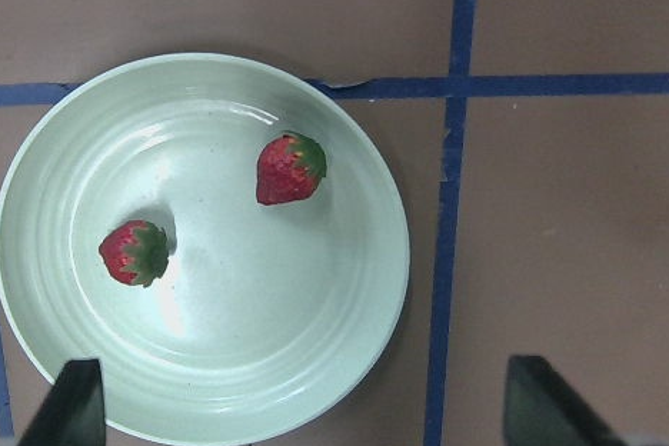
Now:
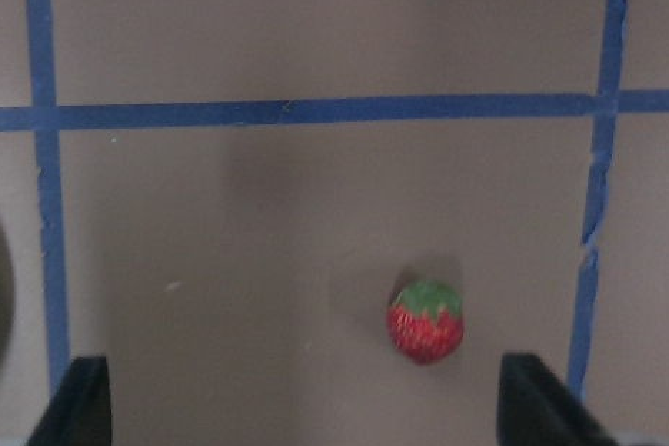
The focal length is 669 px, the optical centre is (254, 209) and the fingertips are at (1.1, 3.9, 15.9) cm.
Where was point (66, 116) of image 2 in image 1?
[476, 85]
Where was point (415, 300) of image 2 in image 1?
out of view
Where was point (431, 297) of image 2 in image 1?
out of view
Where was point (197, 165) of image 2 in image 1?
[585, 129]
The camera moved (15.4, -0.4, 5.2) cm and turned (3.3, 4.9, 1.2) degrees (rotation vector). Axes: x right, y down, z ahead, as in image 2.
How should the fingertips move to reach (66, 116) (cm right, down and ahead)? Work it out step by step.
Match in image 1: (476, 85)
Lens distortion: small
Without the rotation = (476, 85) rotated by (-3.3, -4.9, -1.2) degrees = (410, 123)
Parallax in x = 410 − 66 = 344 px
Pixels from centre = 410 − 254 = 156 px
Depth = (focal length × move right − pixels from centre × move ahead) ÷ parallax = (669 × 15.4 − 156 × 5.2) ÷ 344 = (10302.6 − 811.2) ÷ 344 = 9491.4 ÷ 344 = 27.6 cm
Right of the camera = (x − centre x) × depth ÷ focal length = (66 − 254) × 27.6 ÷ 669 = -7.8 cm
Down from the camera = (y − centre y) × depth ÷ focal length = (116 − 209) × 27.6 ÷ 669 = -3.8 cm
From the fingertips = (right, down, depth) − fingertips = (-7.8, -3.8, 27.6) − (1.1, 3.9, 15.9) = (-8.9, -7.7, 11.7) cm
Between the fingers? no
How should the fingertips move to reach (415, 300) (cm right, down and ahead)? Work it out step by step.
Match in image 1: out of view, so can't triangulate
Depth by eye ≈ 28.0 cm
Right of the camera = (x − centre x) × depth ÷ focal length = (415 − 254) × 28.0 ÷ 669 = 6.7 cm
Down from the camera = (y − centre y) × depth ÷ focal length = (300 − 209) × 28.0 ÷ 669 = 3.8 cm
From the fingertips = (right, down, depth) − fingertips = (6.7, 3.8, 28.0) − (1.1, 3.9, 15.9) = (5.6, -0.1, 12.1) cm
Between the fingers? no
